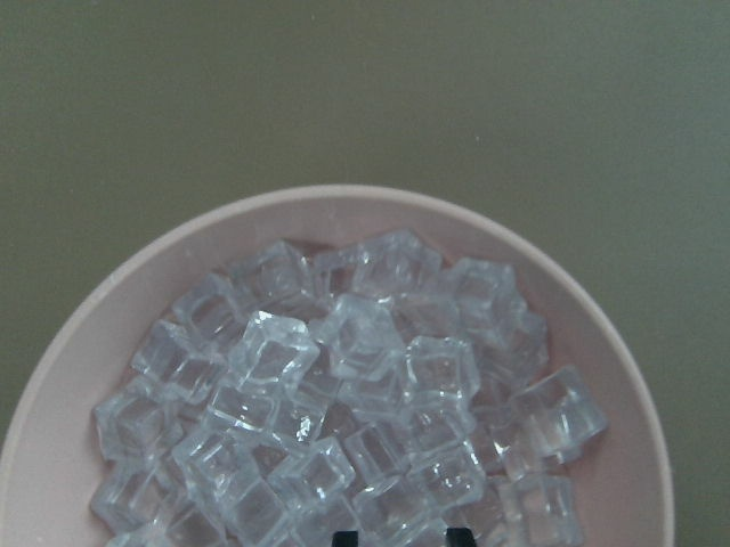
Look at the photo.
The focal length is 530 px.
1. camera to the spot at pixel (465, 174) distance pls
It's 28.8 cm away.
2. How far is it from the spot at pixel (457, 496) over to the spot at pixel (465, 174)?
Somewhere around 16.2 cm.
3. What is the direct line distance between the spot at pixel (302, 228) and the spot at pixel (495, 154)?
Around 12.4 cm, point to point.
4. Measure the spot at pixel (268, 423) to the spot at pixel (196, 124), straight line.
Around 15.9 cm, point to point.
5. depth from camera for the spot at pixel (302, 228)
I'd say 23.2 cm.
